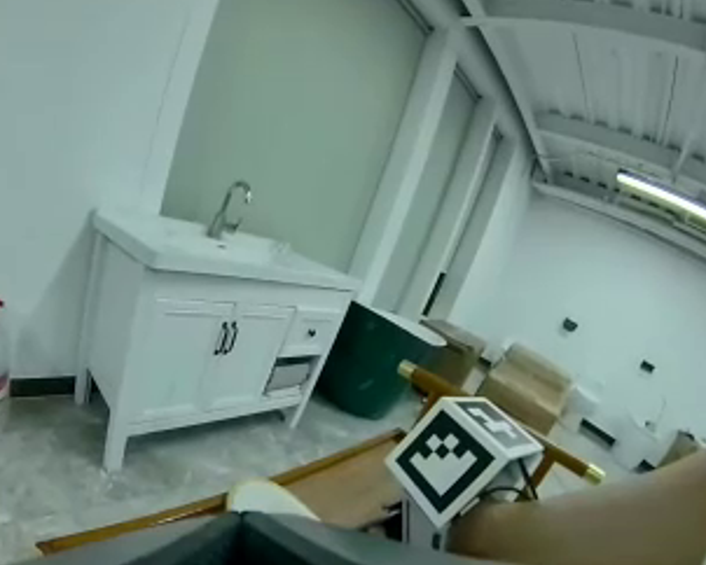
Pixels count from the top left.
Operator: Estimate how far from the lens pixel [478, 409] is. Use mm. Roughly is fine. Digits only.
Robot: 258
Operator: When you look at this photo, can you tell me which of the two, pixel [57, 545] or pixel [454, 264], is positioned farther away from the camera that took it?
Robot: pixel [454, 264]
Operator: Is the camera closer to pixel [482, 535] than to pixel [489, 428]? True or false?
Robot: True.
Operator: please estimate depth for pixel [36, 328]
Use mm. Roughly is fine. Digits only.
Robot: 927
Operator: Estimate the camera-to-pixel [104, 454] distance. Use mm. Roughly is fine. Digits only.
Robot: 920
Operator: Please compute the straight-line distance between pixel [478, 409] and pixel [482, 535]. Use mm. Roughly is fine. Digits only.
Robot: 89
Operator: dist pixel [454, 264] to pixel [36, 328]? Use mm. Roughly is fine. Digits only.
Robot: 3582
